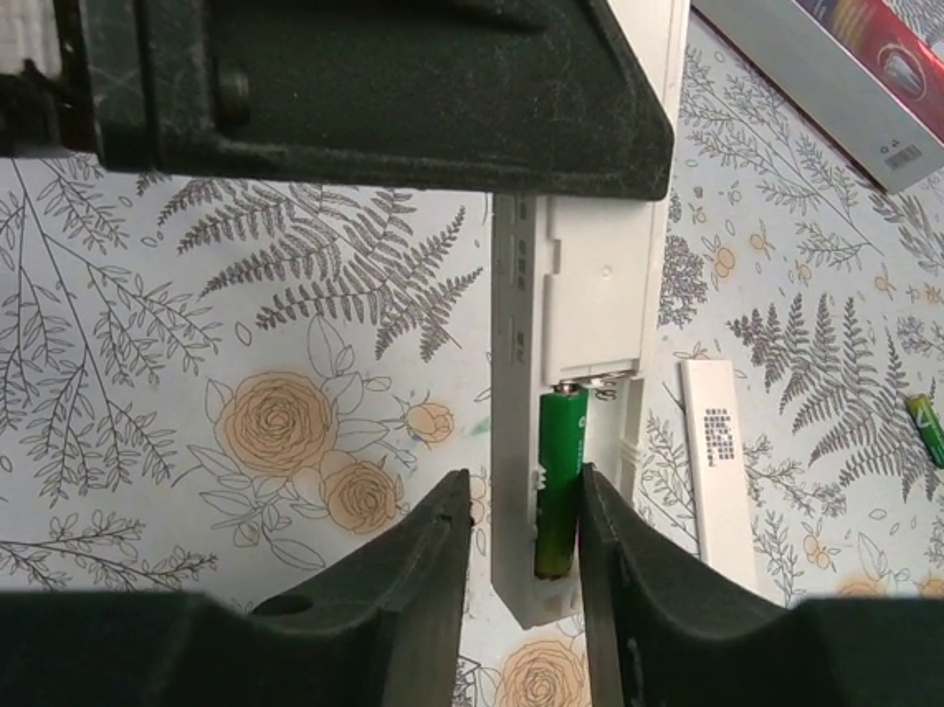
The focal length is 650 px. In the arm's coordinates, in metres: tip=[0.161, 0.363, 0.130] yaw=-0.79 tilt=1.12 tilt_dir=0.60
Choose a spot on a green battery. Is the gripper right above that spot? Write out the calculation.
Green battery: pixel (564, 408)
Where the gripper would land: (523, 487)
Gap right in the picture: about -0.001 m
Gap up in the picture: about 0.013 m
Picture right, in the arm's axes = (cos(yaw), sin(yaw)) = (cos(-0.79), sin(-0.79)) = (0.704, -0.710)
Picture up, in the arm's axes = (-sin(yaw), cos(yaw)) = (0.710, 0.704)
Move = gap right * picture right + gap up * picture up = -0.001 * (0.704, -0.710) + 0.013 * (0.710, 0.704) = (0.009, 0.010) m
Target = tip + move = (0.161, 0.363) + (0.009, 0.010) = (0.170, 0.373) m
Distance to move = sqrt(0.009^2 + 0.010^2) = 0.013 m
Lined up (within 0.02 m)? 0.013 < 0.02, so yes
